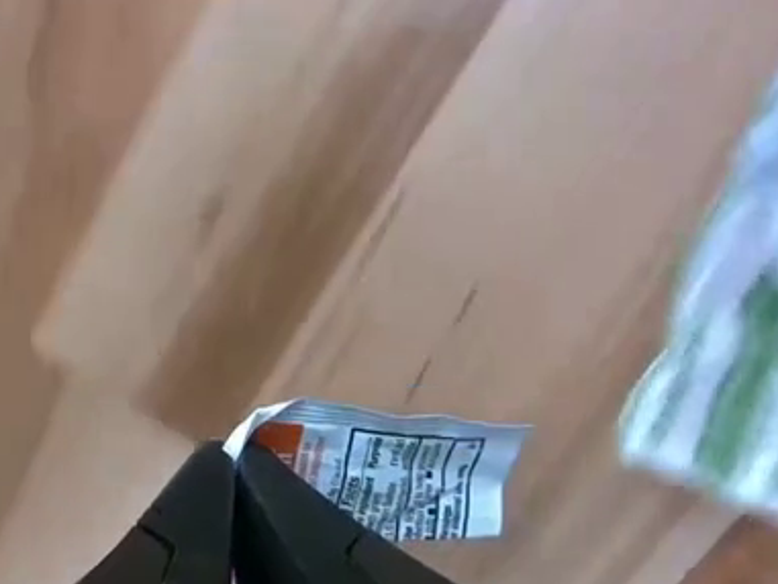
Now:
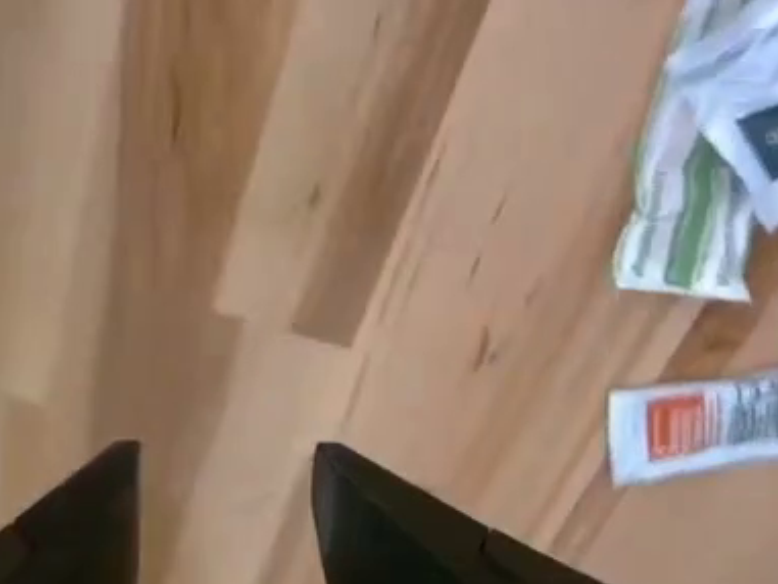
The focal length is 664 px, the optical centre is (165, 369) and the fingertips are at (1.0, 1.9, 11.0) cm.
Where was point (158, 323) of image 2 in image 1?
out of view
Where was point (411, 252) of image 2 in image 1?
[337, 324]
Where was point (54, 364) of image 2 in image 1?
out of view
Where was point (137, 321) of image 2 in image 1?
out of view
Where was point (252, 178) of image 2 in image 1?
[132, 162]
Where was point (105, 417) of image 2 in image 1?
out of view
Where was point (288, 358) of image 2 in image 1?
[127, 444]
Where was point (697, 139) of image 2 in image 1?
[765, 268]
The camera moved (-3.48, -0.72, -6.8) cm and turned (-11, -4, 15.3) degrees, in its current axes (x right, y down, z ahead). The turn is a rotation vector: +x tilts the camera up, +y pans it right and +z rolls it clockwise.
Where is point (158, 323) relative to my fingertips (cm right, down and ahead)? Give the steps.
In image 1: out of view, so can't triangulate
Depth by eye ≈ 20.2 cm
Right of the camera = (x - centre x) * depth / focal length = (158 - 165) * 20.2 / 664 = -0.2 cm
Down from the camera = (y - centre y) * depth / focal length = (323 - 369) * 20.2 / 664 = -1.4 cm
From the fingertips = (right, down, depth) - fingertips = (-0.2, -1.4, 20.2) - (1.0, 1.9, 11.0) = (-1.2, -3.3, 9.2) cm
Between the fingers? no
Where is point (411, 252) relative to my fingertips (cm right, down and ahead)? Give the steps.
In image 1: (337, 324)
Lens distortion: small
Corrected for the turn = (337, 324) rotated by (11, 4, -15.3) degrees = (358, 138)
Disparity in y = 138 - 252 = -114 px
Pixels from centre = 138 - 369 = -231 px
Depth = (focal length * move down - pixels from centre * move ahead) / disparity = (664 * (-0.72) - (-231) * (-6.8)) / (-114) = (-478.08 - 1570.8) / (-114) = -2048.88 / (-114) = 18.0 cm
Right of the camera = (x - centre x) * depth / focal length = (411 - 165) * 18.0 / 664 = 6.7 cm
Down from the camera = (y - centre y) * depth / focal length = (252 - 369) * 18.0 / 664 = -3.2 cm
From the fingertips = (right, down, depth) - fingertips = (6.7, -3.2, 18.0) - (1.0, 1.9, 11.0) = (5.7, -5.1, 7.0) cm
Between the fingers? no
